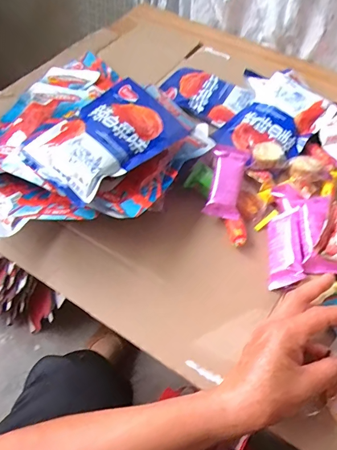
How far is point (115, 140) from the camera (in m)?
0.418
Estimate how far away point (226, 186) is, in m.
0.443
